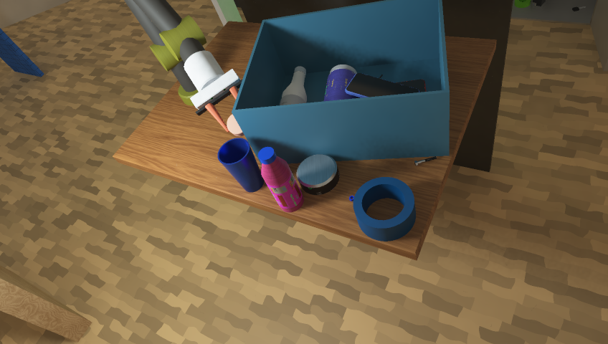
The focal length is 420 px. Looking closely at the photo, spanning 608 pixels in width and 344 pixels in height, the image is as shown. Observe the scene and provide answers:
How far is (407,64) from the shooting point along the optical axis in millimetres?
1000

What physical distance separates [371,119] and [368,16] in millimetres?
295

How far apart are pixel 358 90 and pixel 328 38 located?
0.602ft

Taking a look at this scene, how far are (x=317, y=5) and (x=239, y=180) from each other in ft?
2.22

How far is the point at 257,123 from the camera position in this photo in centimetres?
82.2

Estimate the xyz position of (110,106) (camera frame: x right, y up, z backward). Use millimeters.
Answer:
(-1128, 382, -2415)

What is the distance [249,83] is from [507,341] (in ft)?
3.27

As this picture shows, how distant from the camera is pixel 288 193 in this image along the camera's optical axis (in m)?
0.79

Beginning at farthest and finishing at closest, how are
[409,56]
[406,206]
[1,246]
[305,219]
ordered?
[1,246] > [409,56] > [305,219] > [406,206]

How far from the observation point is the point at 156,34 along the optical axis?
98.8cm

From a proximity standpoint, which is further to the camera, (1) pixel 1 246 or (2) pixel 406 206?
(1) pixel 1 246

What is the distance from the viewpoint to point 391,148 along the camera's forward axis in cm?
82.5

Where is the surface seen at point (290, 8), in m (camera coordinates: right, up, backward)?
(-0.042, 0.517, -1.311)

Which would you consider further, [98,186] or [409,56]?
[98,186]

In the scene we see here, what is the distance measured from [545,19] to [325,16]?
1.44m

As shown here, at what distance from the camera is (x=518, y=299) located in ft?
4.02

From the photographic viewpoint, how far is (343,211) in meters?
0.81

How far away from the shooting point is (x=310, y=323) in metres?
1.35

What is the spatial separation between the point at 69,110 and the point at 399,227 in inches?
95.86

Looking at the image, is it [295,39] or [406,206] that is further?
[295,39]

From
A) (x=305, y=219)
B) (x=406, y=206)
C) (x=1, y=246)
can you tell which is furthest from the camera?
(x=1, y=246)

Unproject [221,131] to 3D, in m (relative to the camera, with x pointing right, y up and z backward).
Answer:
(-0.206, 0.101, -1.040)

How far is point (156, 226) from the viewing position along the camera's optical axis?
176.8cm
